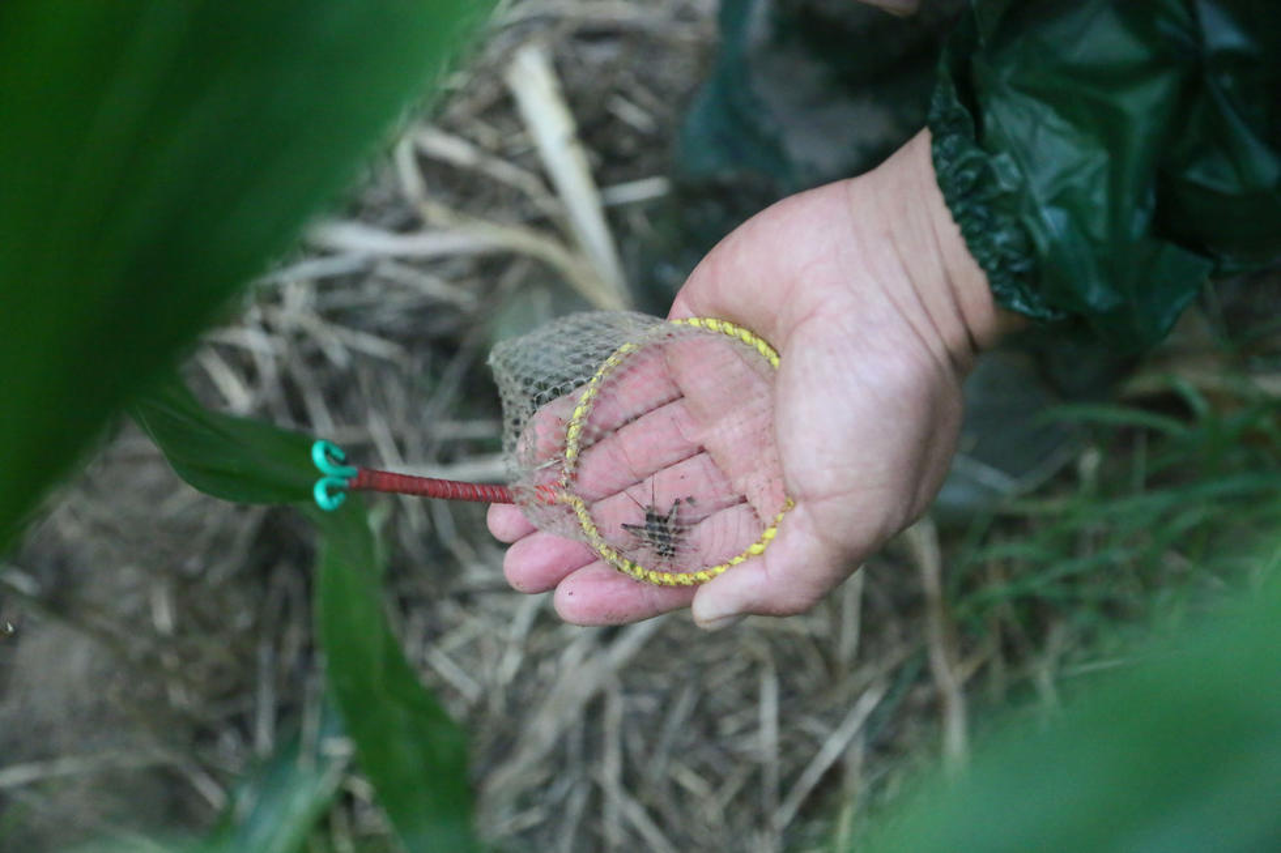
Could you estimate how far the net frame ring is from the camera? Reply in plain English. Around 49.0 cm.
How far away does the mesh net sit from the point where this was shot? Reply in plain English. Maybe 48.9 cm.
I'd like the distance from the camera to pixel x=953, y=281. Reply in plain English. Around 45.6 cm.
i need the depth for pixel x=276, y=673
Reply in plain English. Looks like 61.7 cm.
